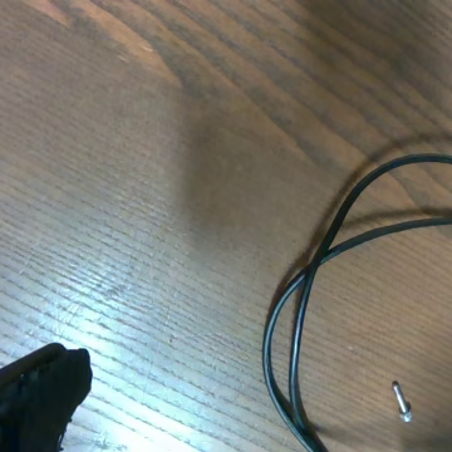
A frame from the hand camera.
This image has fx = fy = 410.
Is the small screw at [403, 403] left or right of the robot hand?
Answer: Right
How much does the wrist need to advance for the fingertips to be even with the small screw at [403, 403]? Measure in centimetres.
Answer: 9.9 cm
According to the camera on the gripper, do we move up or down to point at the small screw at [403, 403]?
Answer: Down
